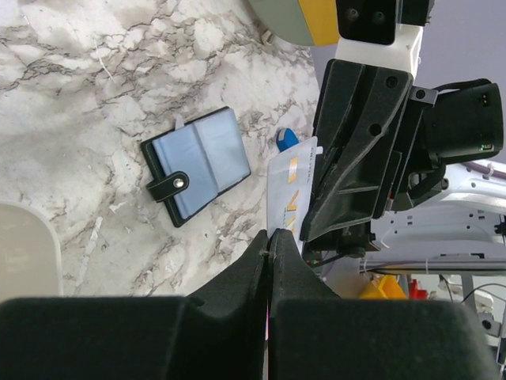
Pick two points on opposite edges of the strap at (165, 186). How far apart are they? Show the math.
Actual size ≈ 4.1 cm
Edge pixels: (151, 194), (186, 176)
Size in the image = √((186 − 151)² + (194 − 176)²) = 39 px
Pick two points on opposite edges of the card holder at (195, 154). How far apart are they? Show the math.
Actual size ≈ 9.6 cm
Edge pixels: (180, 128), (212, 200)
Size in the image = √((212 − 180)² + (200 − 128)²) = 79 px
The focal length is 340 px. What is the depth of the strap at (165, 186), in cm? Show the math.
Depth = focal length × actual size / size in the image = 340 × 4.1 / 39 = 35.7 cm
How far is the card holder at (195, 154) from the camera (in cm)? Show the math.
Depth = focal length × actual size / size in the image = 340 × 9.6 / 79 = 41.3 cm
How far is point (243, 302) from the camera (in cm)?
7.3
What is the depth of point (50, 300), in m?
0.034
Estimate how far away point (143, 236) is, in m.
0.353
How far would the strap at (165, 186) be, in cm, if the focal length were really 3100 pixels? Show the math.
Depth = focal length × actual size / size in the image = 3100 × 4.1 / 39 = 325.9 cm
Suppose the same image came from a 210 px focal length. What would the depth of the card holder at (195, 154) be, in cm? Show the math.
Depth = focal length × actual size / size in the image = 210 × 9.6 / 79 = 25.5 cm
